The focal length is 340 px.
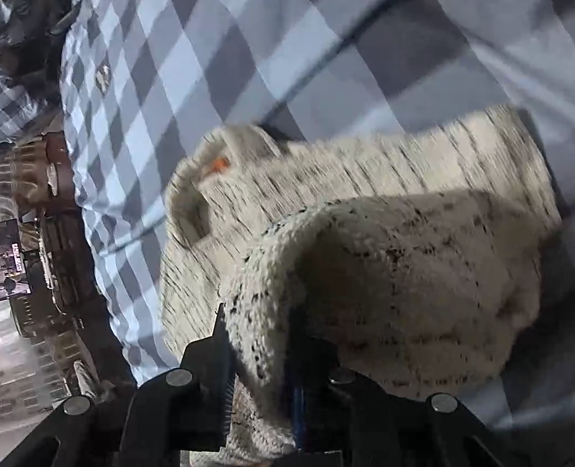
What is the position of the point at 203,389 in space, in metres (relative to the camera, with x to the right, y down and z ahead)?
(-0.022, 0.041, 0.080)

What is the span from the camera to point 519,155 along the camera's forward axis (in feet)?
0.405

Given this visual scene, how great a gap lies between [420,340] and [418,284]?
29mm

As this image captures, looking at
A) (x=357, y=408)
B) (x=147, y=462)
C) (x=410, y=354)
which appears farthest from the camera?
(x=410, y=354)

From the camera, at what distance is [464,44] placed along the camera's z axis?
129mm

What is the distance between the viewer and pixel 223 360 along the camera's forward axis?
0.302 feet

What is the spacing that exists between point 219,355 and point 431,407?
2.44 inches

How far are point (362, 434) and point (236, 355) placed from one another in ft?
0.151

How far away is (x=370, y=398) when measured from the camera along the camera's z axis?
74mm

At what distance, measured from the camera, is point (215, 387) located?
0.081 meters

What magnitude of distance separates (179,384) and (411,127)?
15.7 centimetres

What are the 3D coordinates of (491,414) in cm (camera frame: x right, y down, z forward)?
(12.2, 10.6, 15.0)

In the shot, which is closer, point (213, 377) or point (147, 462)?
point (147, 462)

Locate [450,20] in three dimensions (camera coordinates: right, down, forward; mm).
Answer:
(84, -105, 129)

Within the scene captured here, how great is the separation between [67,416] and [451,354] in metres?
0.144

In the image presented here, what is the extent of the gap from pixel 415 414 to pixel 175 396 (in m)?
0.061

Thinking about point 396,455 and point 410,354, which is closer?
point 396,455

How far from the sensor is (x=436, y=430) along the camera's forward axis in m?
0.064

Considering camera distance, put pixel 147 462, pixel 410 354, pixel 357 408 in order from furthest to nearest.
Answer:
pixel 410 354
pixel 357 408
pixel 147 462

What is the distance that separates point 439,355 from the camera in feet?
0.425

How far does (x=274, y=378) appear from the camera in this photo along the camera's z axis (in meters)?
0.089

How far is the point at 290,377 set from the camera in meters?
0.090
